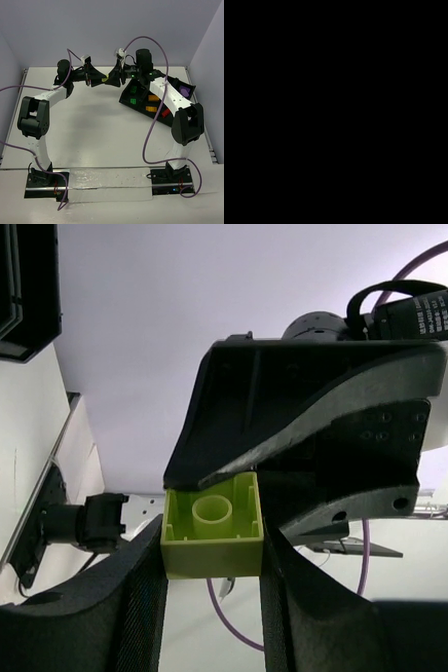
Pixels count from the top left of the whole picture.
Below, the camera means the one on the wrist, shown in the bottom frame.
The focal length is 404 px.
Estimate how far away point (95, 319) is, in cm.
67.7
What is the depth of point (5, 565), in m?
0.526
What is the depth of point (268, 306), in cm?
67.0
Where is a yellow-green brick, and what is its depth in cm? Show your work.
Location: (213, 526)
Opposite edges: (161, 531), (261, 523)
Span in pixels = √((261 - 161)² + (531 - 523)²) = 100 px
Actual span ≈ 3.1 cm
Distance from the camera = focal length · actual span / span in pixels = 404 · 3.1 / 100 = 12.5 cm
